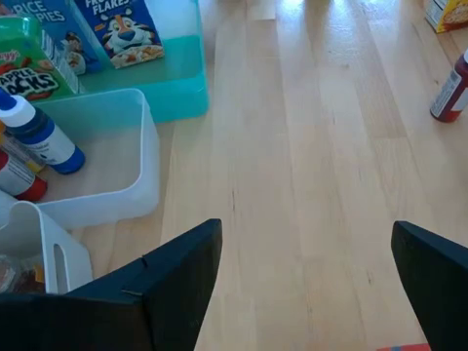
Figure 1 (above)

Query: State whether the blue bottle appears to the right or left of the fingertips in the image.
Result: left
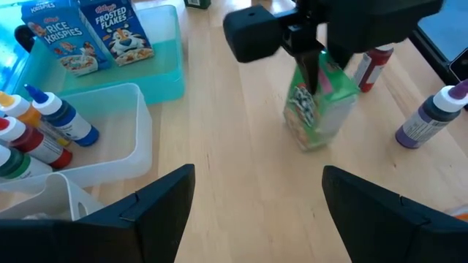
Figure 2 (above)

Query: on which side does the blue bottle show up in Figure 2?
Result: left
